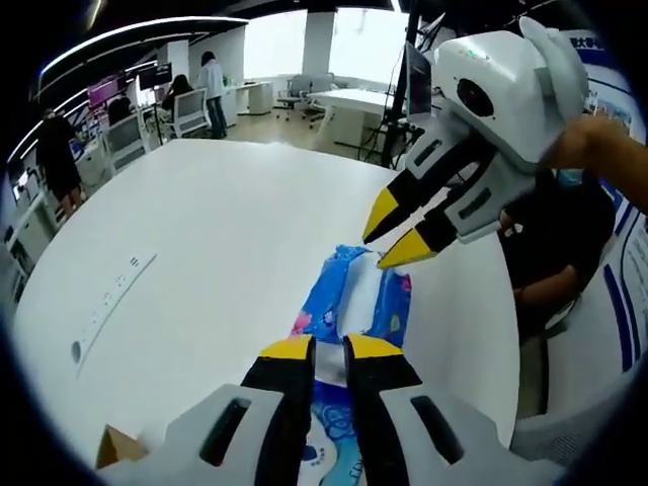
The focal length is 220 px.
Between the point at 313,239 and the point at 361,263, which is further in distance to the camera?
the point at 313,239

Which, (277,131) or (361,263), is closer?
(361,263)

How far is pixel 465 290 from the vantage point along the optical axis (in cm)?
26.4

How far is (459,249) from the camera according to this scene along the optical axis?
0.32 metres

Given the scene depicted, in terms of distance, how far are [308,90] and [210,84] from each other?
6.417 feet

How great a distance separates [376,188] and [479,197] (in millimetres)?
331

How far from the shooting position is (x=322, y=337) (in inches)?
6.29

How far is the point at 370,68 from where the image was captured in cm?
325.5

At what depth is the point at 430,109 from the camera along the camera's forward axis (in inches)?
25.75

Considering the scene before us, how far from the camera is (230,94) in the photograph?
2.85 metres

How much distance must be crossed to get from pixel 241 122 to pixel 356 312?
14.996ft

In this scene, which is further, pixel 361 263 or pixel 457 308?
pixel 457 308

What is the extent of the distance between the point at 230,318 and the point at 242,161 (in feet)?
1.35

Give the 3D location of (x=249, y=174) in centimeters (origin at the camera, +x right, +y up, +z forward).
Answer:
(-18.2, 14.9, 43.8)

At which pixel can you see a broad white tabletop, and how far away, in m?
[213,233], 0.303 m

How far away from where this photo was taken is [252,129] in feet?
10.40

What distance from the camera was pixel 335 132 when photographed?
242.4 cm

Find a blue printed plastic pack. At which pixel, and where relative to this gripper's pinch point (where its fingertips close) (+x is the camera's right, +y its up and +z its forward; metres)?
(354, 304), offset (0.022, -0.003, 0.052)

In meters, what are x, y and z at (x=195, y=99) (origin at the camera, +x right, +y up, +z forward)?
(-1.616, 1.690, 1.748)
